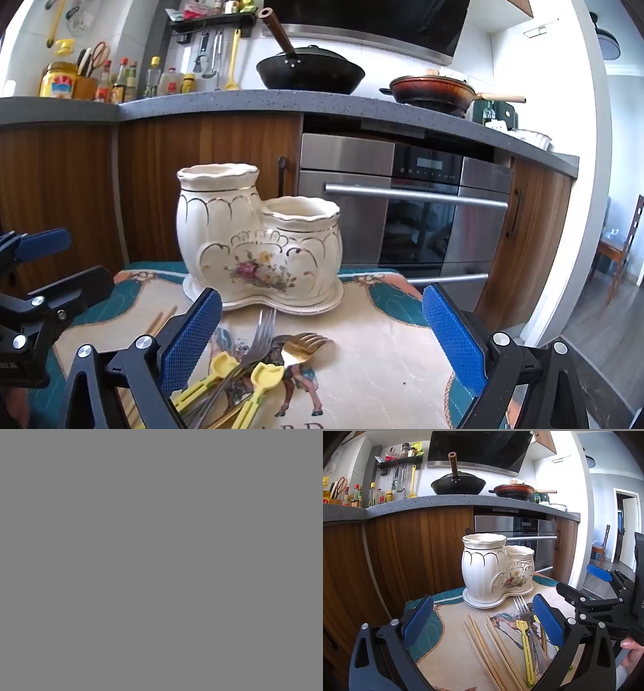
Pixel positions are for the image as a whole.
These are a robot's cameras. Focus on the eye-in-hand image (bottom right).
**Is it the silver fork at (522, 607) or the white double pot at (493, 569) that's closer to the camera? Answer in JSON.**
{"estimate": "white double pot"}

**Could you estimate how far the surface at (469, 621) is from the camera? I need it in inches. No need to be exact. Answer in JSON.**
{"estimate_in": 9}

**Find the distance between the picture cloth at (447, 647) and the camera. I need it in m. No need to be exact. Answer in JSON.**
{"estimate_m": 0.16}

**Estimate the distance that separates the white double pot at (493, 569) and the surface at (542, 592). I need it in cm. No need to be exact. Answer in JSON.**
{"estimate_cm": 19}

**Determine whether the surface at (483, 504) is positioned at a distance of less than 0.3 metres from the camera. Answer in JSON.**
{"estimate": false}

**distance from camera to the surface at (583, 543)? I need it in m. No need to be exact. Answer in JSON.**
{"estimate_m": 0.87}

